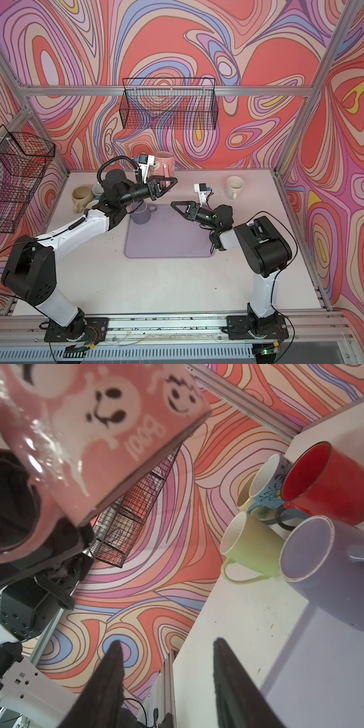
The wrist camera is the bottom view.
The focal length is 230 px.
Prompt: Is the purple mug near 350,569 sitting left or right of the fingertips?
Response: right

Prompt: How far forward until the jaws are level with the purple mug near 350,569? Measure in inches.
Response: roughly 4 in

